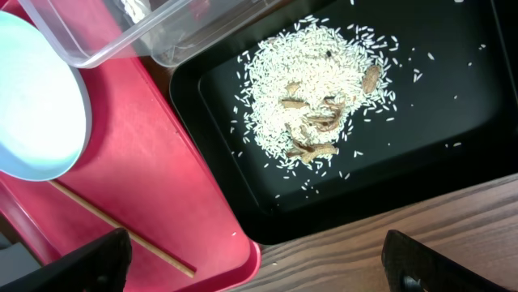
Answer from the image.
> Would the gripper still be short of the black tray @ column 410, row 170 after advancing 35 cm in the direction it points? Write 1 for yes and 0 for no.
0
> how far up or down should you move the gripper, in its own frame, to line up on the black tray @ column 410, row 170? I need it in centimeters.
down: 5
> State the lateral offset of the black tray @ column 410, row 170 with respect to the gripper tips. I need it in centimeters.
right: 14
